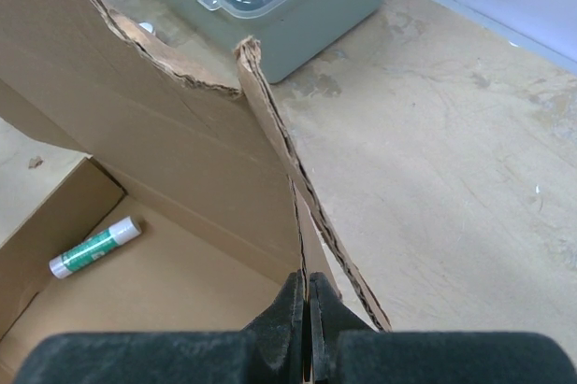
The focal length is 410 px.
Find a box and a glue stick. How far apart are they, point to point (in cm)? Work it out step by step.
Box: at (290, 6), depth ≈ 36.8 cm
Glue stick: at (67, 263), depth ≈ 35.7 cm
Offset across the image ≈ 30.5 cm
Depth offset = 36.8 - 35.7 = 1.1 cm
Straight-line distance = √(offset across the image² + depth offset²) = √(30.5² + 1.1²) = 30.5 cm
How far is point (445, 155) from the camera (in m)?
0.393
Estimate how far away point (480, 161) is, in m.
0.386
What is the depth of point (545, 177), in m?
0.371
